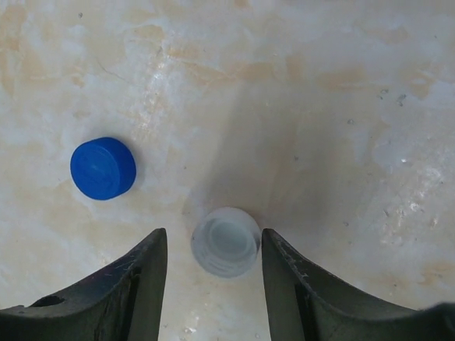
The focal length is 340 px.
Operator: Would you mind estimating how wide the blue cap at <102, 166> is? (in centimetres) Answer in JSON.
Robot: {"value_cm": 3.1}
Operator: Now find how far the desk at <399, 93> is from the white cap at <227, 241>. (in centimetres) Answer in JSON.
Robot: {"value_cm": 9.1}
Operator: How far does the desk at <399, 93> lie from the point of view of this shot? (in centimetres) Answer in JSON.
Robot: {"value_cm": 12.6}
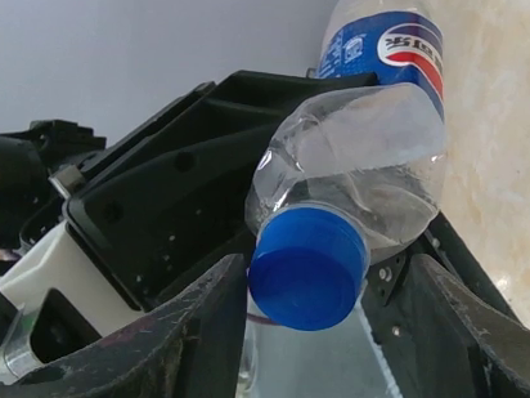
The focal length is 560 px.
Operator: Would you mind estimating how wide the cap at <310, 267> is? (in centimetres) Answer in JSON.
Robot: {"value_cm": 2.7}
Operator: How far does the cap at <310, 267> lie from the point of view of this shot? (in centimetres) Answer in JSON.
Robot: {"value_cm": 12.9}
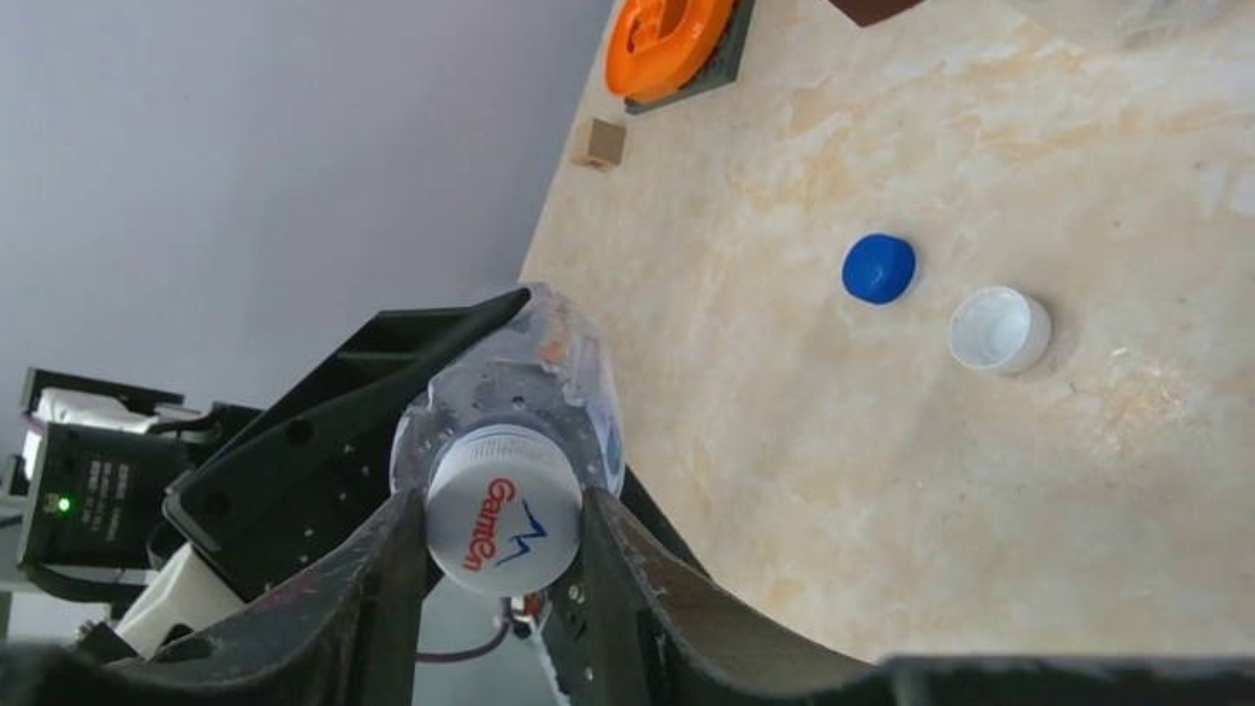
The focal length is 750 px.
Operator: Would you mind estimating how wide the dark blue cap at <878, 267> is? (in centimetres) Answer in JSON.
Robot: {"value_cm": 2.9}
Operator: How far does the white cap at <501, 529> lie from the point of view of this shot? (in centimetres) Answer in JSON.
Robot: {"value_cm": 14.6}
